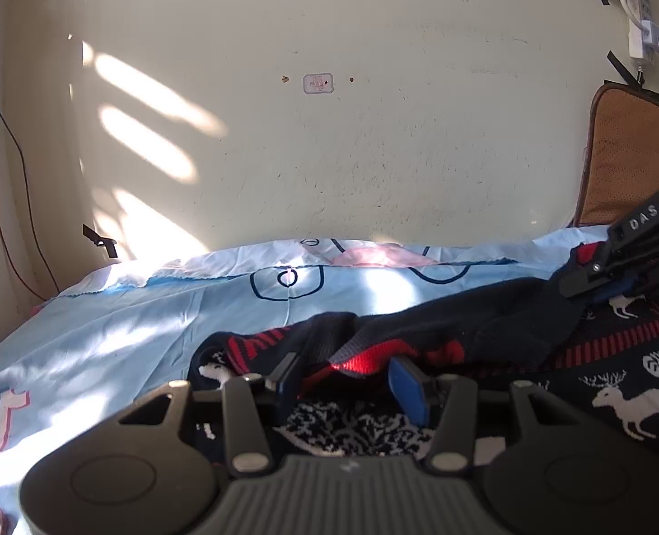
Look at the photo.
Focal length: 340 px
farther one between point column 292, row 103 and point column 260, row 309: Point column 292, row 103
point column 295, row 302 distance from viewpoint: 30.0 centimeters
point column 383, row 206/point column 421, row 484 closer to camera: Point column 421, row 484
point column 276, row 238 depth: 42.7 centimeters
